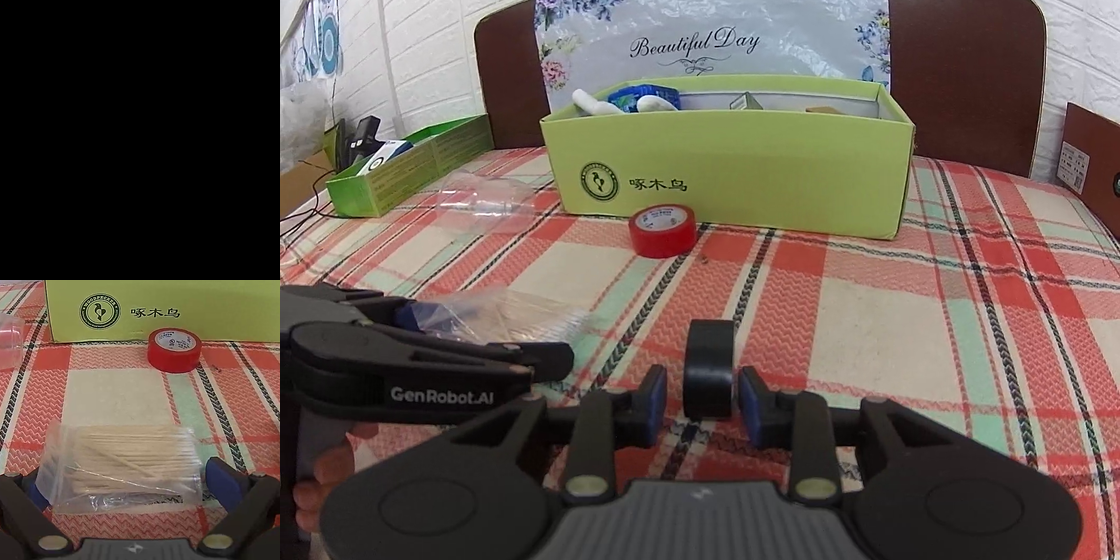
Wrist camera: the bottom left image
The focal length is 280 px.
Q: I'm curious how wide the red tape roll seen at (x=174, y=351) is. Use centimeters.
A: The red tape roll seen at (x=174, y=351) has a width of 4.5 centimeters.
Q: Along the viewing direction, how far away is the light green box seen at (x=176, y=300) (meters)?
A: The range from the camera to the light green box seen at (x=176, y=300) is 0.239 meters.
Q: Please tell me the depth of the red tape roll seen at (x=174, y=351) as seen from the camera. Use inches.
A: From where the picture was taken, the red tape roll seen at (x=174, y=351) is about 8.7 inches away.
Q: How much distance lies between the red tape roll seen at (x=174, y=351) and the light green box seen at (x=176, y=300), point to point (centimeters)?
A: From the red tape roll seen at (x=174, y=351) to the light green box seen at (x=176, y=300) it is 5.2 centimeters.
